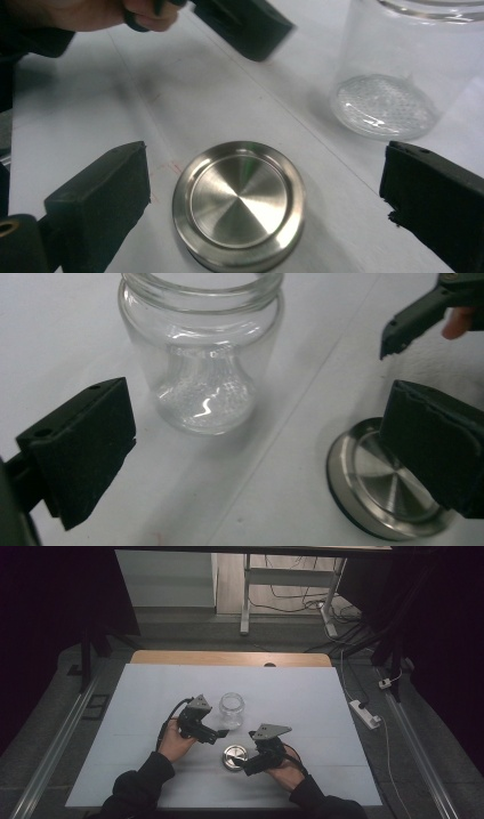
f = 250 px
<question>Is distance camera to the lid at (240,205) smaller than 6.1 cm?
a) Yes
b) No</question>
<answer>b</answer>
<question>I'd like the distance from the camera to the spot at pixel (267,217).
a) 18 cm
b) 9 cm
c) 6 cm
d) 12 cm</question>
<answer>d</answer>
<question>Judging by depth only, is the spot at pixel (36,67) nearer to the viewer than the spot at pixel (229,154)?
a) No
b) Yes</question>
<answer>a</answer>
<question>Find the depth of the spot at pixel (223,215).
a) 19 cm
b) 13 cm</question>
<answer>b</answer>
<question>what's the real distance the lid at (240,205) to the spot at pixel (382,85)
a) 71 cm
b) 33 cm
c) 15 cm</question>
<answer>c</answer>
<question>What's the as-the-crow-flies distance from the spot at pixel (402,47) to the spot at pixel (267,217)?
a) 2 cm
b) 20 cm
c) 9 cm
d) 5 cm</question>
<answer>b</answer>
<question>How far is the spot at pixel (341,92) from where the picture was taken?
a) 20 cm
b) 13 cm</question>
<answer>a</answer>
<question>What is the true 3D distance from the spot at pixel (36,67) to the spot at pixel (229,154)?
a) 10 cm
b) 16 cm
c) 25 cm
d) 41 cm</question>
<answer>c</answer>
